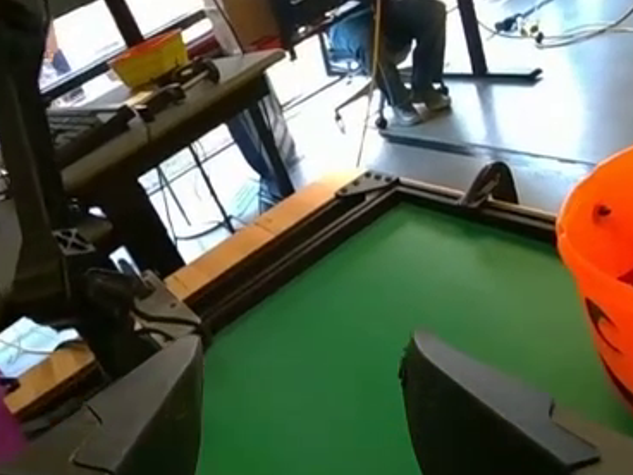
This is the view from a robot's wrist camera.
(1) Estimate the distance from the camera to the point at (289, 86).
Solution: I'd say 356.4 cm.
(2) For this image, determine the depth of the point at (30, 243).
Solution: That's 48.6 cm.
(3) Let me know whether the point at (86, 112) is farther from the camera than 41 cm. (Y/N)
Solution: Y
